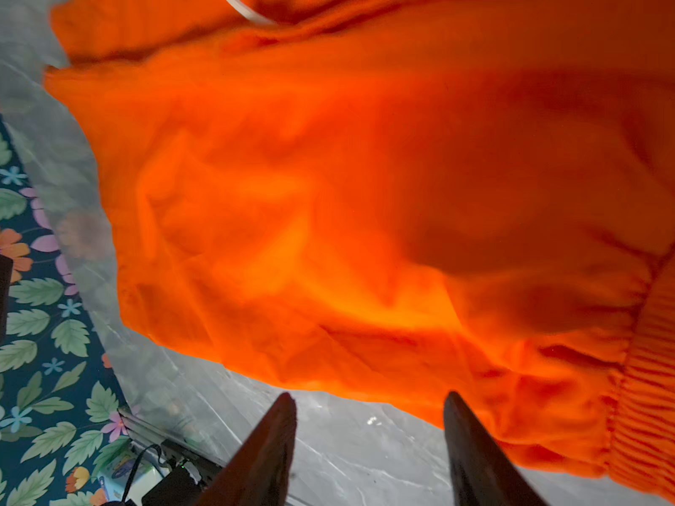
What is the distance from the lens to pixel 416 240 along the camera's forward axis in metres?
0.129

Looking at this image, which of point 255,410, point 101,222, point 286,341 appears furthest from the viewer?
point 101,222

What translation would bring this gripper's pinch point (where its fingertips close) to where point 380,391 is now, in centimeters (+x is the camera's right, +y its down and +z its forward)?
(1.6, 2.6, 6.7)

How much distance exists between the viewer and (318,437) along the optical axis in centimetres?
26.9

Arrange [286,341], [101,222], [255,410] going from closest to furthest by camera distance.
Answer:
[286,341] → [255,410] → [101,222]

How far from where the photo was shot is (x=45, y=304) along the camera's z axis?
24.14 inches

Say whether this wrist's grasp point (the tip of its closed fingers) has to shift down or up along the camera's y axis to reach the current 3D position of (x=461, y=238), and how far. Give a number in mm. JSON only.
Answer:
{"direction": "up", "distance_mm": 54}

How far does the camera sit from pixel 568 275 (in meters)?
0.099

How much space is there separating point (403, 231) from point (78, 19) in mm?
355

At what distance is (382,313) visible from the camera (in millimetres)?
151

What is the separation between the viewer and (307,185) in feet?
0.516

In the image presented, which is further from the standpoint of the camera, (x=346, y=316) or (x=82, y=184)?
(x=82, y=184)

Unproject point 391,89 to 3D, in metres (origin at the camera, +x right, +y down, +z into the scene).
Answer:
(0.024, -0.066, 0.119)

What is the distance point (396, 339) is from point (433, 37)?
136 mm

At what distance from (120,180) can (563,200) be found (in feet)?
1.251

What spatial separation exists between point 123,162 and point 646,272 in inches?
15.43

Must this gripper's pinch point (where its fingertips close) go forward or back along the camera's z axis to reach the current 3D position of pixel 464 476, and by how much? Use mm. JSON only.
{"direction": "back", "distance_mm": 22}

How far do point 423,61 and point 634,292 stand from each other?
11.2cm

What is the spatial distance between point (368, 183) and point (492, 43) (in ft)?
0.227

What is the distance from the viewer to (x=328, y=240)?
158 millimetres

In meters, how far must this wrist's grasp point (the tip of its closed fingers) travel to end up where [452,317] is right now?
0.061

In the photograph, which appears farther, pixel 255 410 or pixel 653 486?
pixel 255 410

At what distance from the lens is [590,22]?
82mm

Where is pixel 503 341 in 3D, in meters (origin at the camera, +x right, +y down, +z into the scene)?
(0.069, 0.034, 0.111)

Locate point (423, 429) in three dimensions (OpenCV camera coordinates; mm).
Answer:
(60, 114, 193)

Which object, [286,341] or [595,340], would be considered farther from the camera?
[286,341]

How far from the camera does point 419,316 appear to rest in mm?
141
